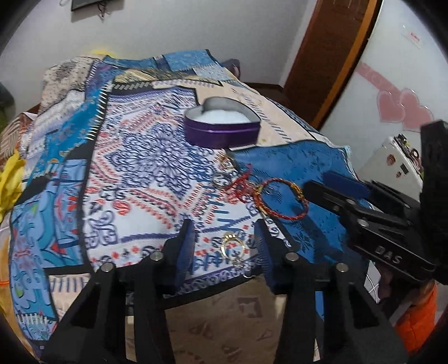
- Give your best guess for how wide the purple heart-shaped tin at (223, 126) is. Measure in centimeters.
- That'd be about 9.6 cm.
- camera to the purple heart-shaped tin at (223, 126) distance pls
Measure in centimeters.
- About 19.3 cm from the camera.
